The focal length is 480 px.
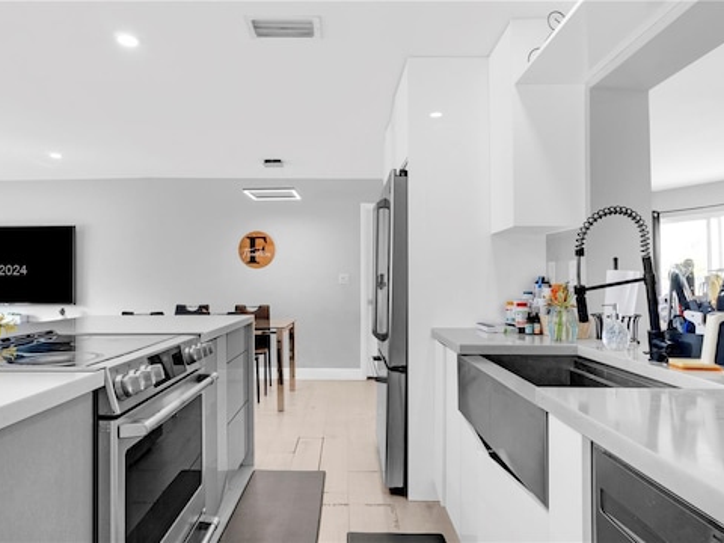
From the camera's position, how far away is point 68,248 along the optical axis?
5.83 metres

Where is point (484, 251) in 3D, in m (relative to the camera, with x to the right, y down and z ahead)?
(0.66, -0.11, 2.73)

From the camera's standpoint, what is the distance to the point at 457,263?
8.93 ft

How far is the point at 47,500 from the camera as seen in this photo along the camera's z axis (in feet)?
2.80

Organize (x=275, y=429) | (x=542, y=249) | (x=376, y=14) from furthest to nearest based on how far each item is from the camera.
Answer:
(x=275, y=429), (x=542, y=249), (x=376, y=14)

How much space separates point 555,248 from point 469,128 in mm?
820

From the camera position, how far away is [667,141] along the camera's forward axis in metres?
5.03

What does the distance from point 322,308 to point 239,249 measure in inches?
51.0

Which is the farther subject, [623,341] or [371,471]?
[371,471]

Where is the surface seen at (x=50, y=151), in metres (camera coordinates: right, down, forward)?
(-3.13, -1.21, 4.58)

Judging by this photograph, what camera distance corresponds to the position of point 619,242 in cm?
261

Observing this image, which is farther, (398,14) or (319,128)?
(319,128)

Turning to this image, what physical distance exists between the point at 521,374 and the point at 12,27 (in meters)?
2.96

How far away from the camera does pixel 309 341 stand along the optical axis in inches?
238

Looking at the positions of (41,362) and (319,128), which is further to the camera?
(319,128)

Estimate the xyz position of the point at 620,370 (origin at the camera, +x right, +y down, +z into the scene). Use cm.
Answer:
(82, 32, 164)

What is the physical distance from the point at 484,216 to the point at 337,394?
3.02 meters

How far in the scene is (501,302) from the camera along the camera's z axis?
271cm

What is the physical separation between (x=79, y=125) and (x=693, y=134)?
5.55 m

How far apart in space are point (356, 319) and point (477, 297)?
11.3ft

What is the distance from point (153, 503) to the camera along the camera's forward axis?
4.18ft

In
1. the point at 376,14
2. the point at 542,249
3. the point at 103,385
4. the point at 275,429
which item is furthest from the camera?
the point at 275,429

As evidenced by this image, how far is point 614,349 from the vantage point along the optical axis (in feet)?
5.98
